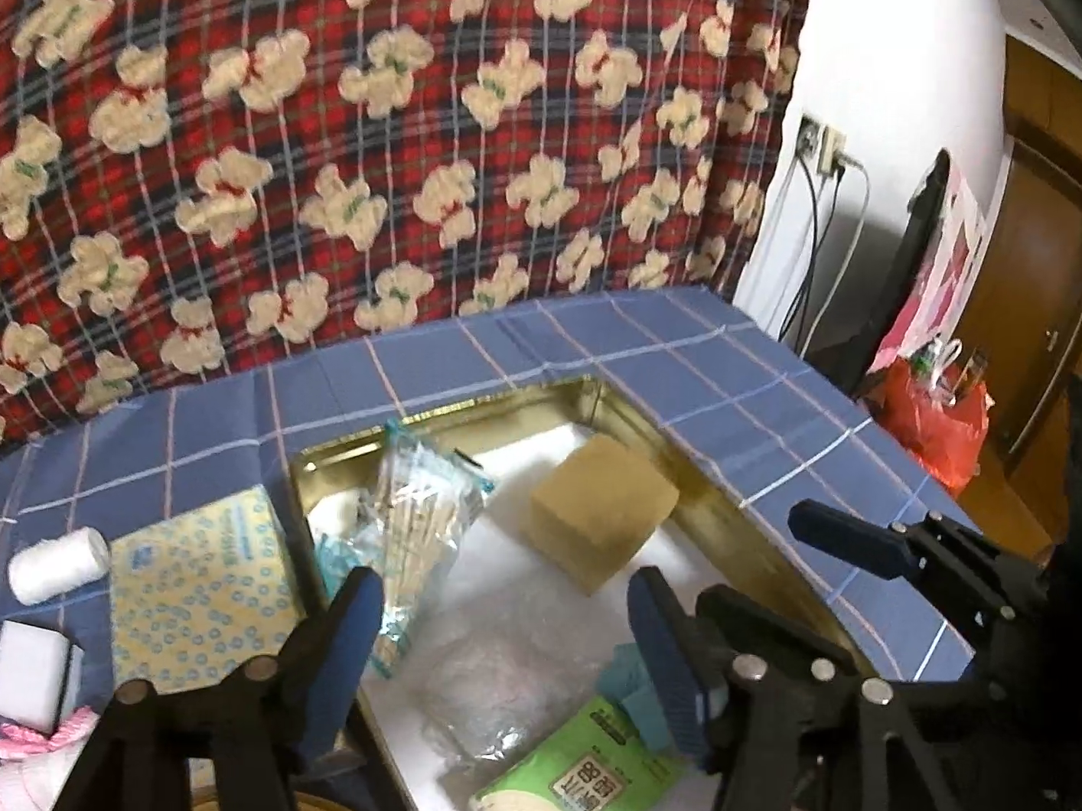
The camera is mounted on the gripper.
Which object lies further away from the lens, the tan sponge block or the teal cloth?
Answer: The tan sponge block.
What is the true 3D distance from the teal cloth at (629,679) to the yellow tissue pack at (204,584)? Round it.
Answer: 0.18 metres.
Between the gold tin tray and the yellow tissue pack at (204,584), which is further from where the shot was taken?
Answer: The gold tin tray.
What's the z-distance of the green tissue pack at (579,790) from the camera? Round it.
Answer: 0.14 metres.
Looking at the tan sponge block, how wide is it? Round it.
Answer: 0.08 metres.
